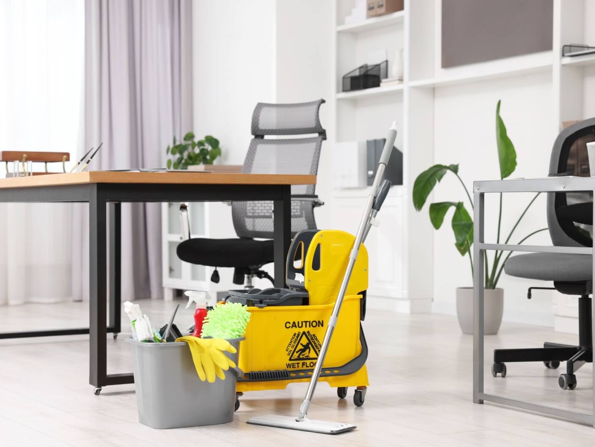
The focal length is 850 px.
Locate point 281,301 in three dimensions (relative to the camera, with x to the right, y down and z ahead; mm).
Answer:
(-46, 224, 2425)

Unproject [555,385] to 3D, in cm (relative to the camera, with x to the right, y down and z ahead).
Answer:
(87, 55, 288)

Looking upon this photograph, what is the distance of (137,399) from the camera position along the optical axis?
2345mm

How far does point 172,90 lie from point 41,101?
94 cm

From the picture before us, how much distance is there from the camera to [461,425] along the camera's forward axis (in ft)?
7.49

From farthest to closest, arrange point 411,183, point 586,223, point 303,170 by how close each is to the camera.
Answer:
point 411,183 > point 303,170 > point 586,223

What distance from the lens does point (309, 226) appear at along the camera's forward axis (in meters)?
3.87

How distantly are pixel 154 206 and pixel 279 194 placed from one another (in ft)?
10.3

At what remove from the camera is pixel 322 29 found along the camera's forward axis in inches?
216

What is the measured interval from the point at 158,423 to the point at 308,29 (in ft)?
12.1

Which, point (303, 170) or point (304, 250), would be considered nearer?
point (304, 250)

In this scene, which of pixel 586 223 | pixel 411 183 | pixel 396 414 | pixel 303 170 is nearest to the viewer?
pixel 396 414

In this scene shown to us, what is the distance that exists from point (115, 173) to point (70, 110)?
10.9 ft

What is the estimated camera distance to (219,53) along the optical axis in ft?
19.2

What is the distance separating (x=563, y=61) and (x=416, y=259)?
1496 millimetres

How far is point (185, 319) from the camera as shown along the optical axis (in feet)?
15.4

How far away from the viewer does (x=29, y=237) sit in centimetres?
554

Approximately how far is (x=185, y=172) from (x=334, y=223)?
2847 millimetres

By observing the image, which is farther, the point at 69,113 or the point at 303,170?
the point at 69,113

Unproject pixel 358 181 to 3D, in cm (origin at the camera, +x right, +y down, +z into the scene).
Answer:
(37, -25, 519)

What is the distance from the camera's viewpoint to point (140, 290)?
233 inches

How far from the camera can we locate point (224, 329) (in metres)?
2.28
